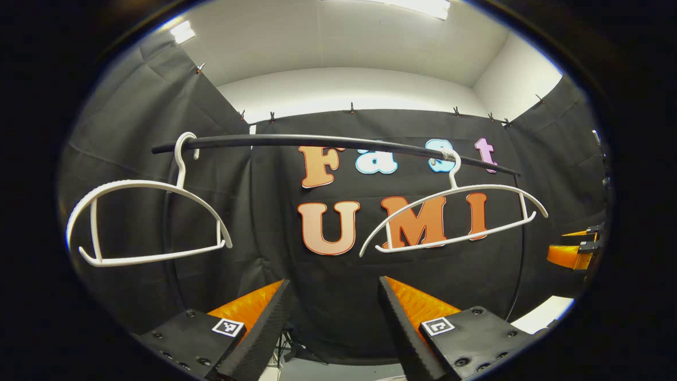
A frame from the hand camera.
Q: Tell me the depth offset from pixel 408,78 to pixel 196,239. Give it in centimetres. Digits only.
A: -129.2
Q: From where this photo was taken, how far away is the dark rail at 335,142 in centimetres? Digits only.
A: 27.2
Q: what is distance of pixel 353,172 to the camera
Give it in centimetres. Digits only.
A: 97.8
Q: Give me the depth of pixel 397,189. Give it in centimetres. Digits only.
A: 91.1
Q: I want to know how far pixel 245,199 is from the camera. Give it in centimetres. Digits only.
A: 94.5
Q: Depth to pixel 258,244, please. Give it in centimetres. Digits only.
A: 92.8
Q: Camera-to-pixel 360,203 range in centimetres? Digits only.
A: 92.2
